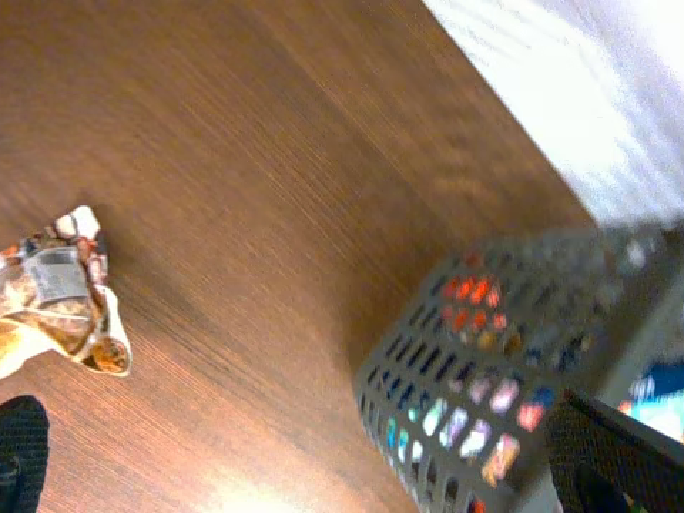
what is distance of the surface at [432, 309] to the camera 435 mm
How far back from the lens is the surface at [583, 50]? 411 mm
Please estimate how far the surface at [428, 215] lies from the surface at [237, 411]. 275 mm
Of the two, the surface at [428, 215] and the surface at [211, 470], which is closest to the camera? the surface at [211, 470]
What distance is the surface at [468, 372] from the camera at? 326 mm
